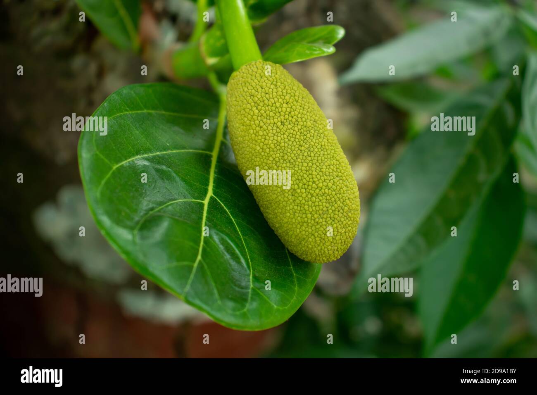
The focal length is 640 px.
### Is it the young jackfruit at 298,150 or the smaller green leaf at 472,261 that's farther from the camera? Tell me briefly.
My answer is the smaller green leaf.

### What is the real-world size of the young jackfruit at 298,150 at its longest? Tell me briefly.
Estimated 3.6 in.

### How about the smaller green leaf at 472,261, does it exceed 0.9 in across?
Yep

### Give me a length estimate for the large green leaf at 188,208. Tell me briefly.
4.8 in, roughly.

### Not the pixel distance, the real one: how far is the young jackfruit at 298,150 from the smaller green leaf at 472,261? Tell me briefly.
About 9.0 in apart.

